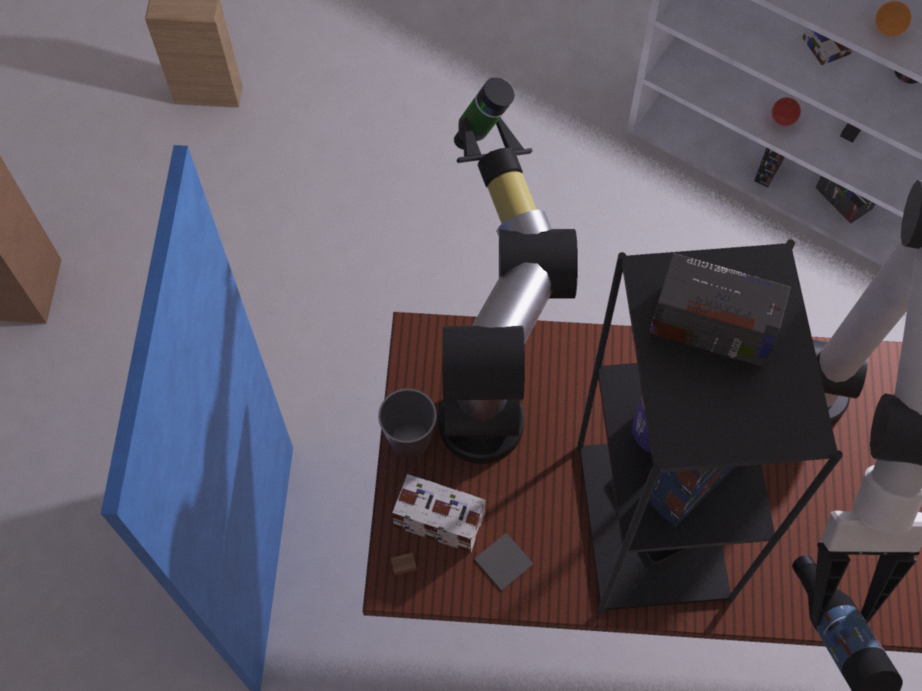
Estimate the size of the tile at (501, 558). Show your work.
True span ~ 6.4 cm
Edges: (490, 545), (517, 577)
Span in pixels = sqrt((517 - 490)**2 + (577 - 545)**2) = 42 px
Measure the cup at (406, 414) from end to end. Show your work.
True span ~ 10.3 cm
Edges: (395, 391), (424, 450)
Span in pixels = sqrt((424 - 395)**2 + (450 - 391)**2) = 66 px
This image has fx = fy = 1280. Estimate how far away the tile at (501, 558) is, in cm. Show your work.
Depth = focal length * true span / span in pixels = 1280 * 6.4 / 42 = 195.0 cm
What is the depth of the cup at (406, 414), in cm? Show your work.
Depth = focal length * true span / span in pixels = 1280 * 10.3 / 66 = 199.8 cm
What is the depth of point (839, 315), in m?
2.956
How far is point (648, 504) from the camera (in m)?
1.674
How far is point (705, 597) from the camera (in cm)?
193.4
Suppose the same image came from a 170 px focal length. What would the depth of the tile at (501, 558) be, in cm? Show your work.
Depth = focal length * true span / span in pixels = 170 * 6.4 / 42 = 25.9 cm
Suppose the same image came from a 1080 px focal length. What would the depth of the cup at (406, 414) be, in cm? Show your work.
Depth = focal length * true span / span in pixels = 1080 * 10.3 / 66 = 168.5 cm
